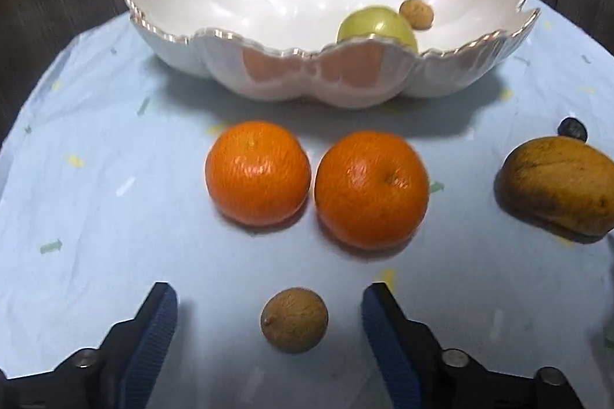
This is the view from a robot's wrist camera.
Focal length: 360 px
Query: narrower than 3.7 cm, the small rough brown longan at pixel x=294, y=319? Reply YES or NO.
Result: YES
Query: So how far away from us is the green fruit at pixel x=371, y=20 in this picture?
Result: ~17.2 cm
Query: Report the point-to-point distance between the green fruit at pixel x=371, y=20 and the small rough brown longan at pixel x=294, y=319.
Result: ~15.6 cm
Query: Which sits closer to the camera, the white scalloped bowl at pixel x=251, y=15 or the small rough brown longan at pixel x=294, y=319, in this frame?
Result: The small rough brown longan
